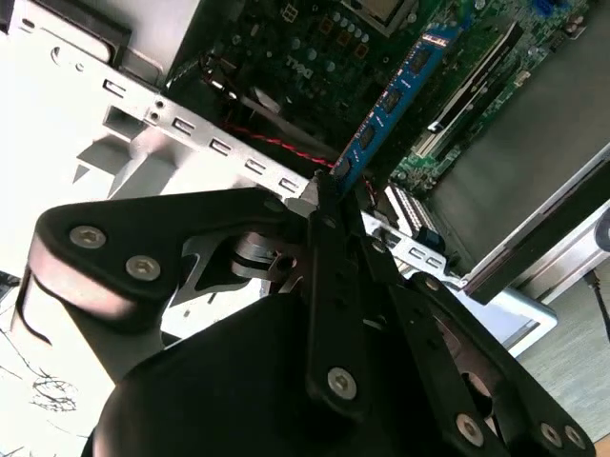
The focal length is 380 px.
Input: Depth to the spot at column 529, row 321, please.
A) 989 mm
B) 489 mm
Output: B)
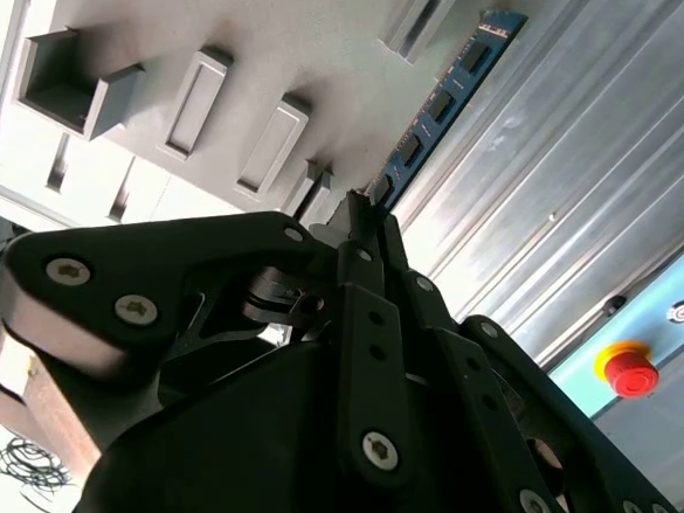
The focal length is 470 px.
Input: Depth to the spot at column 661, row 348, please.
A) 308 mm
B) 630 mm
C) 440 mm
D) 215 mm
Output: A)
